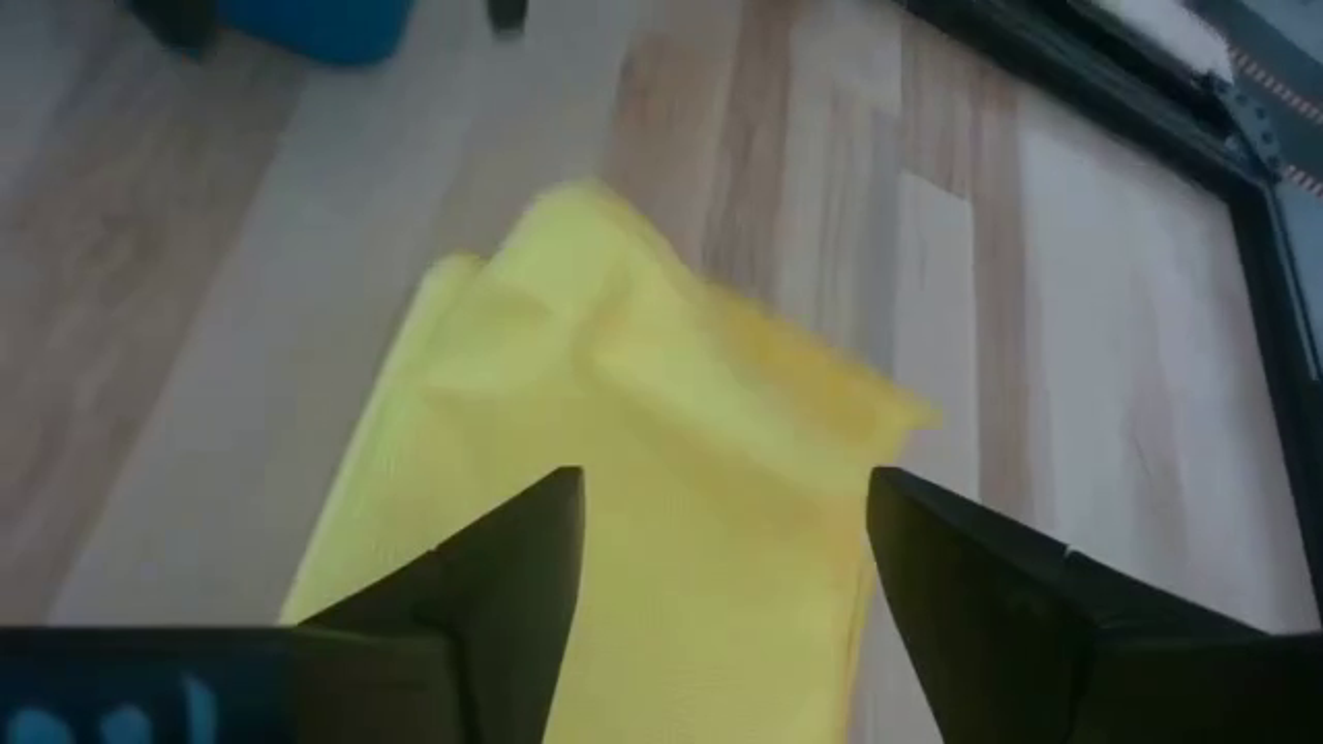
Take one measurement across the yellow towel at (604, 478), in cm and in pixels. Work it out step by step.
Physical size ≈ 16.5 cm
Endpoints: (380, 375), (864, 598)
Apparent size = √((864 − 380)² + (598 − 375)²) = 533 px
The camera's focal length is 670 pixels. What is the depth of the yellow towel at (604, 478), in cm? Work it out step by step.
Distance from the camera = focal length × physical size ÷ apparent size = 670 × 16.5 ÷ 533 = 20.7 cm
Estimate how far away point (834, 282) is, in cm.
26.1
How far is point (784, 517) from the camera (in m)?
0.215
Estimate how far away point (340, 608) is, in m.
0.062
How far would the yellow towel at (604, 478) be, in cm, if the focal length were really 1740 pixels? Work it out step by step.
Distance from the camera = focal length × physical size ÷ apparent size = 1740 × 16.5 ÷ 533 = 53.9 cm
